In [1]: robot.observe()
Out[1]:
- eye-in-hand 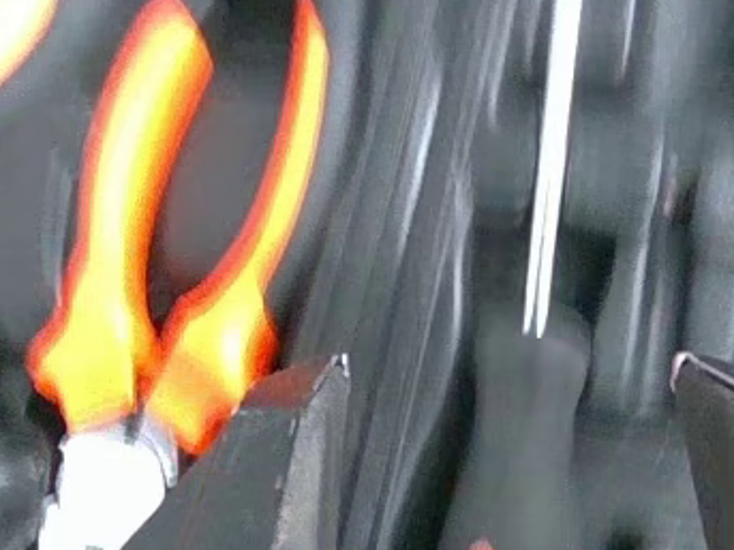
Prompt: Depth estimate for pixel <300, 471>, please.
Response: Around 10.3 cm.

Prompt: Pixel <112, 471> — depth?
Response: Around 13.6 cm.

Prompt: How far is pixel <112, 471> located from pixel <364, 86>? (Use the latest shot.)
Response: Around 8.1 cm.

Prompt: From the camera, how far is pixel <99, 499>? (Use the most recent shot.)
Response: Around 13.5 cm.

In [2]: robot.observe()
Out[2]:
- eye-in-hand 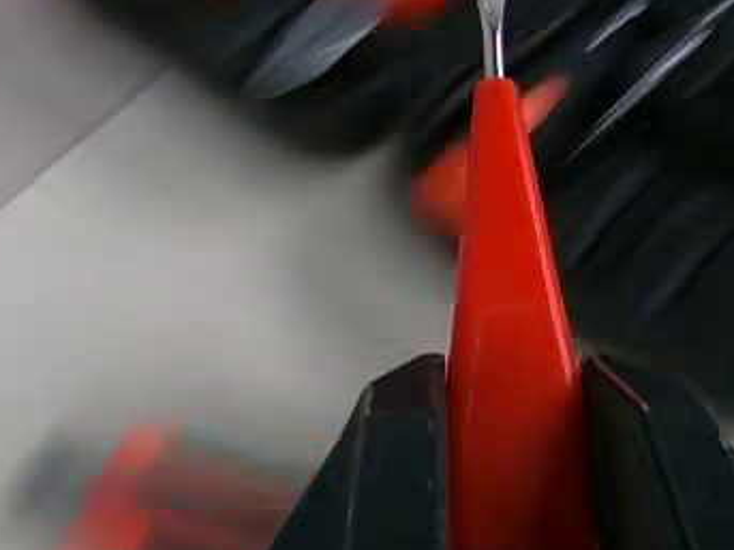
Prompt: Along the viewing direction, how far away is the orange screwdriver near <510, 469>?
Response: Around 8.3 cm.

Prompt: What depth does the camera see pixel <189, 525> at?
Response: Around 18.0 cm.

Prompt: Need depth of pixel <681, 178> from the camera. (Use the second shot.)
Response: Around 21.7 cm.

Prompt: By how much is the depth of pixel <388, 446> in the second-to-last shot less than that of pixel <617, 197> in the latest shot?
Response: 8.6 cm.

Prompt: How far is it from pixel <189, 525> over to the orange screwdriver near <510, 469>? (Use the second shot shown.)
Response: Around 11.5 cm.

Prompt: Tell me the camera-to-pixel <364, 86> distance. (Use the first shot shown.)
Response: Around 15.9 cm.

